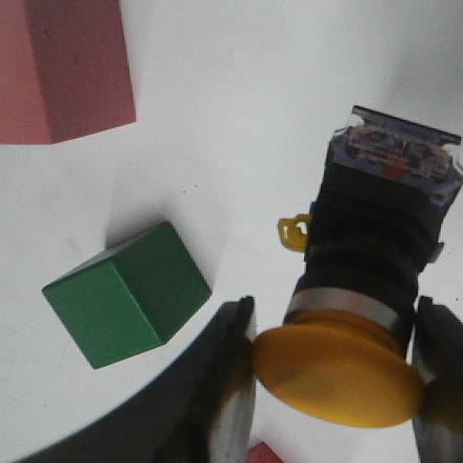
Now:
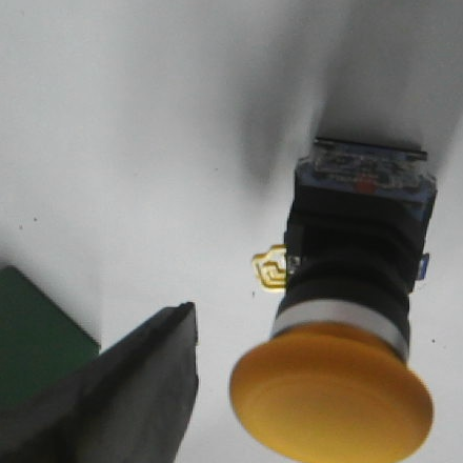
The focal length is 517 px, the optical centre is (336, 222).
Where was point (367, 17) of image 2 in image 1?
[439, 74]
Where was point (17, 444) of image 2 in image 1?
on the gripper
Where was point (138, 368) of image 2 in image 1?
on the gripper
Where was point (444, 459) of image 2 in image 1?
out of view
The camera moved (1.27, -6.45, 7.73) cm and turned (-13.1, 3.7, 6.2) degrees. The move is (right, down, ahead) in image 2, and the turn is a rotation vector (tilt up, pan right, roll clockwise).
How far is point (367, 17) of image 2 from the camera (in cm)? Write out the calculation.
Match in image 1: (439, 74)
Lens distortion: small
Corrected for the turn = (439, 74) rotated by (13.1, -3.7, -6.2) degrees = (388, -73)
Disparity in y = -73 - 17 = -90 px
Pixels from centre = -73 - 222 = -295 px
Depth = (focal length * move down - pixels from centre * move ahead) / disparity = (517 * (-6.45) - (-295) * 7.73) / (-90) = (-3334.65 - (-2280.35)) / (-90) = -1054.3 / (-90) = 11.7 cm
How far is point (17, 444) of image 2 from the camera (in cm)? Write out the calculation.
Match in image 1: it moves with the camera, so can't triangulate
Depth by eye: about 6.3 cm
